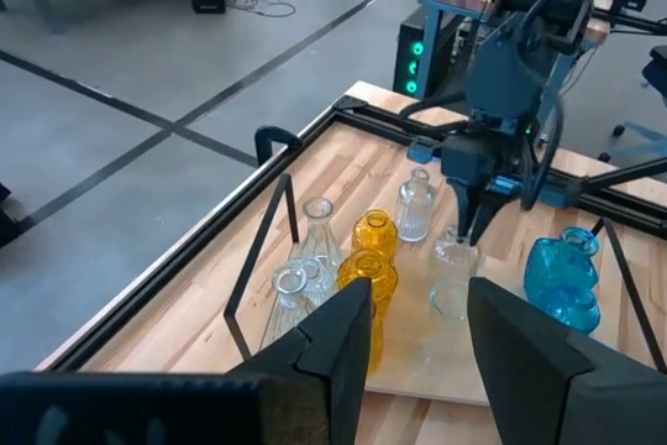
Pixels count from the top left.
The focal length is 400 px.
fingertips to the blue vase @ (561, 273), forward component along the gripper's pointing direction only? Roughly is fine.
35 cm
Robot, how far are your fingertips from the yellow vase @ (374, 235)? Roughly is fine.
40 cm
Is the blue vase @ (561, 273) on the left or right of the gripper as seen in the photo?
Right
